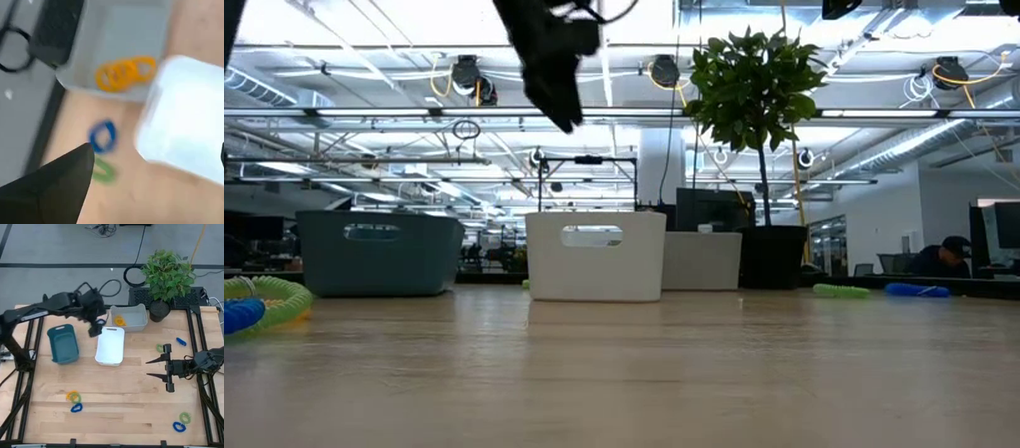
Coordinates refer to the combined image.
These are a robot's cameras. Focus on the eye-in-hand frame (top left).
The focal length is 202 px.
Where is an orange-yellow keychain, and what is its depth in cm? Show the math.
Location: (124, 71)
Edge pixels: (95, 80), (155, 69)
Size in the image = √((155 - 95)² + (80 - 69)²) = 61 px
True size ≈ 10.4 cm
Distance from the camera = focal length × true size / size in the image = 202 × 10.4 / 61 = 34.4 cm
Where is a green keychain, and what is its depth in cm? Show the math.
Location: (101, 171)
Edge pixels: (102, 182), (106, 162)
Size in the image = √((106 - 102)² + (182 - 162)²) = 20 px
True size ≈ 3.1 cm
Distance from the camera = focal length × true size / size in the image = 202 × 3.1 / 20 = 31.3 cm
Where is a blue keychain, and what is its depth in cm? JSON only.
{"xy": [102, 136], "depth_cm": 32.7}
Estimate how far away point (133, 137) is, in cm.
32.0
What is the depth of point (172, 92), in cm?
30.6
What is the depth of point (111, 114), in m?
0.333
